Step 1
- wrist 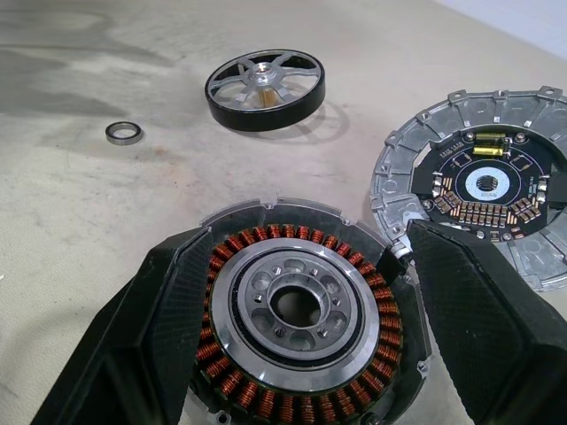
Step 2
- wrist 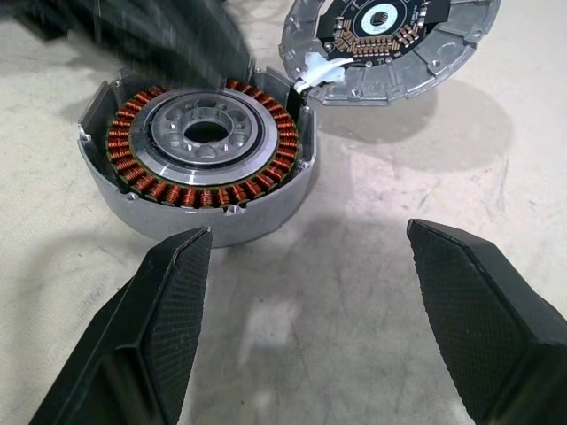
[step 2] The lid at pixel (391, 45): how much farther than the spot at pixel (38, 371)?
1.0 inches
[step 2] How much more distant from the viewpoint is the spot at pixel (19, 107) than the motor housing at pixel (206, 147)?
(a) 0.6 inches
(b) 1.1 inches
(b) 1.1 inches
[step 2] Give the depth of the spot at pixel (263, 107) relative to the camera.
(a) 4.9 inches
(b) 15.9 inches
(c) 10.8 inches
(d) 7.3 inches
(a) 4.9 inches
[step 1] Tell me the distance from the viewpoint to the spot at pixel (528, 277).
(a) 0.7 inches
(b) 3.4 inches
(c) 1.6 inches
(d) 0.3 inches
(b) 3.4 inches
